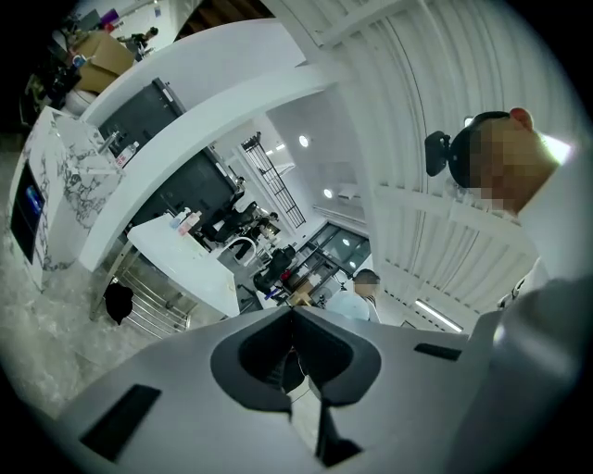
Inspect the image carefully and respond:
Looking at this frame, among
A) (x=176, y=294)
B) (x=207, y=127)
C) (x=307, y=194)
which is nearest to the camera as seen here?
(x=207, y=127)

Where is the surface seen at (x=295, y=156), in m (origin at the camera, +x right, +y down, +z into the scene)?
(0.060, -4.025, 6.537)

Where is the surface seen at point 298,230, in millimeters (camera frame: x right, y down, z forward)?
(274, -332, 7840)

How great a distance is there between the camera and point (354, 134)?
1265 millimetres

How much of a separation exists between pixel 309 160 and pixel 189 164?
632.3cm

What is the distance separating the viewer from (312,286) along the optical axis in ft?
18.130

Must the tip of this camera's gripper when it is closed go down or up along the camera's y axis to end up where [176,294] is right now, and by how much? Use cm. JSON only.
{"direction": "down", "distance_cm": 36.9}

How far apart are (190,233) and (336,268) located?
5.445 m

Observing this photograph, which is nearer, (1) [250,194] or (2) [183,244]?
(2) [183,244]

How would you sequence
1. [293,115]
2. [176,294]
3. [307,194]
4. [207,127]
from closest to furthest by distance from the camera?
1. [207,127]
2. [176,294]
3. [293,115]
4. [307,194]

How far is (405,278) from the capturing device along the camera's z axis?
8.159 ft

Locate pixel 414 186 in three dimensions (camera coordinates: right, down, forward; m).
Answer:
(1.442, -0.592, 1.312)

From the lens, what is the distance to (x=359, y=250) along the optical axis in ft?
18.520

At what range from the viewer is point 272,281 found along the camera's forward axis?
2.004m

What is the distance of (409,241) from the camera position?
1.933 meters

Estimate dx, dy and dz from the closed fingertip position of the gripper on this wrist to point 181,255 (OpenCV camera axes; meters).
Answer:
(-0.661, 0.058, 0.568)

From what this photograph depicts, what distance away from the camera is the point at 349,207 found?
6358 millimetres

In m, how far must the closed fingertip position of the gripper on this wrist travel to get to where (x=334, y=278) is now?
5.776

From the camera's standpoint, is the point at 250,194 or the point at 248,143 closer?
the point at 250,194

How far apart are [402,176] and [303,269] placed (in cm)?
551.6

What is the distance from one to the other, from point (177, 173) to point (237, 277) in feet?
7.070

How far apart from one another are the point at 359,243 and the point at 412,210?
4.625 metres

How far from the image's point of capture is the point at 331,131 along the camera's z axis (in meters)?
4.183

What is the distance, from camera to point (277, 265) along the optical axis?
209.1cm

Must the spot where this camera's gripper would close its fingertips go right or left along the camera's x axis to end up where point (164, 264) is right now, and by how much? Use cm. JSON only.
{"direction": "left", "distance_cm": 60.2}

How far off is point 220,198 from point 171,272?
801 millimetres
